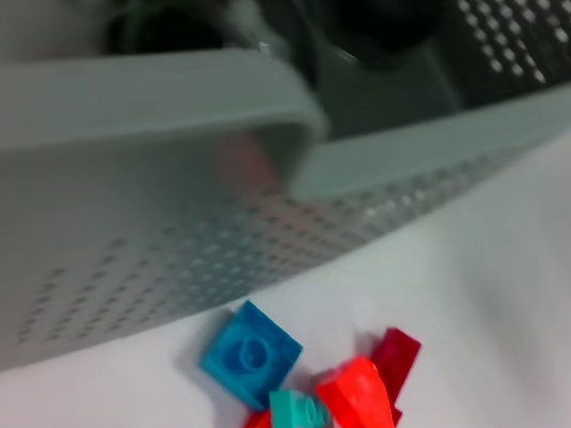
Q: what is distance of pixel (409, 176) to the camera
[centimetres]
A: Roughly 13 centimetres.
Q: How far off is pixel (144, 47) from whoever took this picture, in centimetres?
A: I'd say 27 centimetres.
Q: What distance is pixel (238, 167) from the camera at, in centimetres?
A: Depth: 11 centimetres.
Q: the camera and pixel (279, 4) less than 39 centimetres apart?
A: yes
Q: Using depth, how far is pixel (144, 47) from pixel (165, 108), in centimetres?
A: Around 22 centimetres.
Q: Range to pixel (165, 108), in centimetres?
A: Looks like 7 centimetres.
